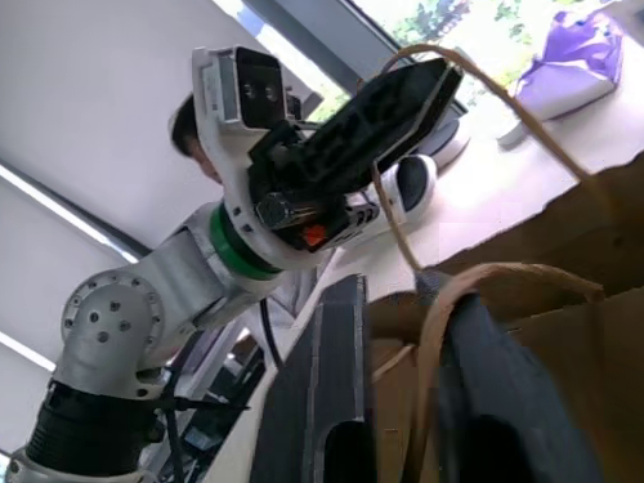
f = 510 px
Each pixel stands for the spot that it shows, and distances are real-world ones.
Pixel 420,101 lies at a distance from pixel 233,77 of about 4 inches.
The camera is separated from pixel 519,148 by 23 inches.
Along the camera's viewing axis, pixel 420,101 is 7 inches out.
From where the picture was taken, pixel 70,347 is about 10 inches away.
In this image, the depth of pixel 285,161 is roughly 9 inches.
